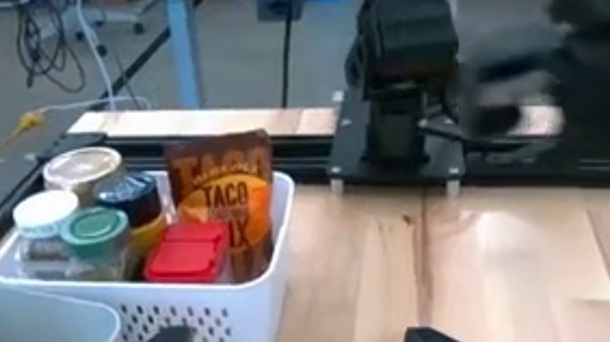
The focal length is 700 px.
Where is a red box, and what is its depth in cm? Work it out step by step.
Position in the image: (187, 260)
Edges: (152, 253), (228, 253)
Apparent size = 228 - 152 = 76 px
Physical size ≈ 5.0 cm
Depth = focal length · physical size / apparent size = 700 · 5.0 / 76 = 46.1 cm
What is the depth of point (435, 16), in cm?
58.3
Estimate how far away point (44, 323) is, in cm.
45.8
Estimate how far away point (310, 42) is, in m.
3.495
